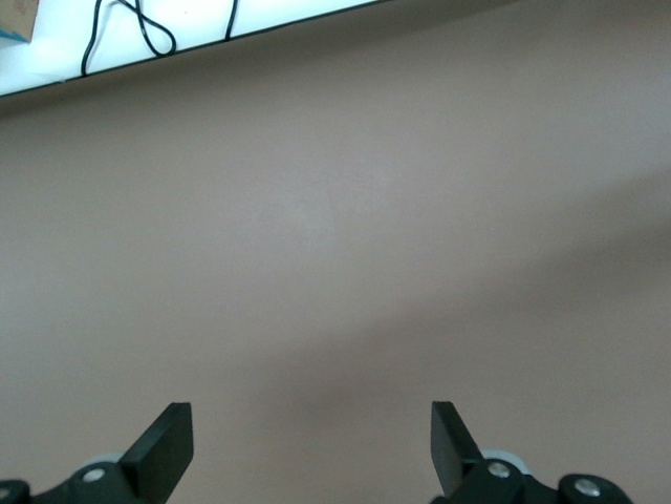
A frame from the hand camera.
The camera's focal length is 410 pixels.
Checking: how far is point column 358, row 403 from my camera right now? Answer in a sentence. -> From the viewpoint of this photo, point column 358, row 403 is 58.2 cm away.
How far into the scene is point column 3, row 245, counting from the camera? Answer in a sentence. -> The camera's distance to point column 3, row 245 comes out to 58.2 cm.
What's the camera depth reading for point column 35, row 36? Answer in a sentence. -> Point column 35, row 36 lies at roughly 58.4 cm from the camera.
Taking depth into account, what's the distance between point column 45, row 228 and point column 350, row 436? Answer in a sentence. -> A string stretched from point column 45, row 228 to point column 350, row 436 would measure 53.2 cm.
Range to point column 350, row 436? Answer in a sentence. -> From the viewpoint of this photo, point column 350, row 436 is 58.3 cm away.
How far from the camera would you say point column 609, row 291 is? Answer in a sentence. -> In camera coordinates, point column 609, row 291 has a depth of 57.7 cm.
Distance of point column 566, row 184 relative to point column 358, row 403? Answer in a sentence. -> The 3D distance between point column 358, row 403 and point column 566, row 184 comes to 43.2 cm.
